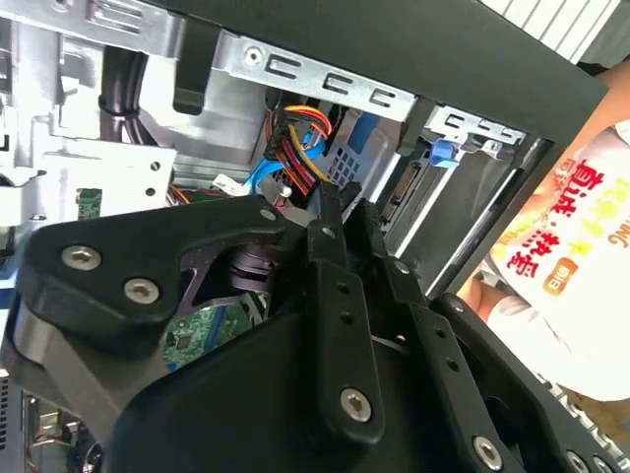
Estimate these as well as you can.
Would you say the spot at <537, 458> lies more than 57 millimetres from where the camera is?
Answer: Yes.
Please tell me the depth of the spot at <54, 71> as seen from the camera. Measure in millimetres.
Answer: 101
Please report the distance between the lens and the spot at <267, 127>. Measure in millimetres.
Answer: 312
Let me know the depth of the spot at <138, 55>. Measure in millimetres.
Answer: 122
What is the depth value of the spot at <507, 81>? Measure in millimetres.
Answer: 170
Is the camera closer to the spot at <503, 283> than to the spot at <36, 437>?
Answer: No.
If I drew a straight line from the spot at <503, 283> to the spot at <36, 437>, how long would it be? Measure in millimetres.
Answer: 810
